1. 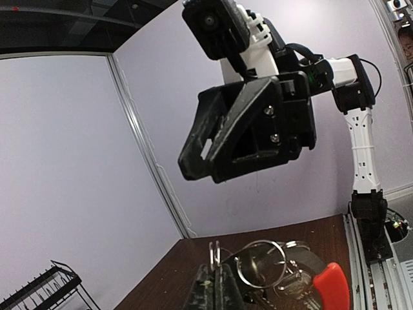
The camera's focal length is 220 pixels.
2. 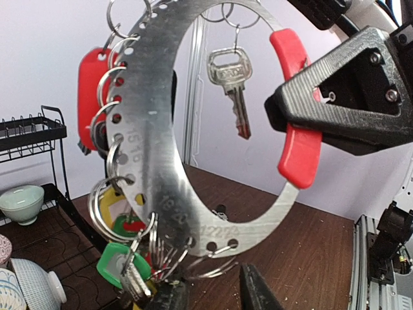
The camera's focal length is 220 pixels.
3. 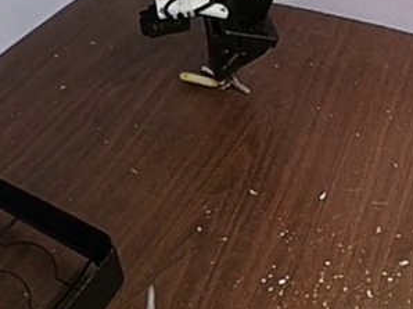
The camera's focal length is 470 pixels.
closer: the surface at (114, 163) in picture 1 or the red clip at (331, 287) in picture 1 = The red clip at (331, 287) in picture 1
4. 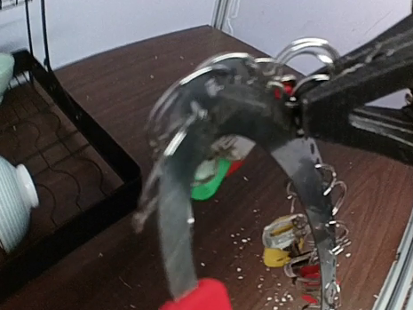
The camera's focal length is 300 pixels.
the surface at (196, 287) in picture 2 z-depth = 331 millimetres
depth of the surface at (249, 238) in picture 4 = 353 millimetres
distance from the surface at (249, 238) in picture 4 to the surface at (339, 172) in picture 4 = 216 millimetres
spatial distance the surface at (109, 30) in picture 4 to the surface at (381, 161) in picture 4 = 641 millimetres
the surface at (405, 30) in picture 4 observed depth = 82 millimetres
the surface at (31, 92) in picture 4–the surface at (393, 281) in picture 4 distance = 657 millimetres
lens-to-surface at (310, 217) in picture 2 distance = 581 millimetres
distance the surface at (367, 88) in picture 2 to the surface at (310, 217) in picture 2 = 566 millimetres
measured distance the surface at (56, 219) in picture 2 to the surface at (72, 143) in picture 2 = 209 millimetres
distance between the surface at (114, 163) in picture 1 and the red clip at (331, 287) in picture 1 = 839 millimetres
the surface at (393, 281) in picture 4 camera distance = 326 millimetres
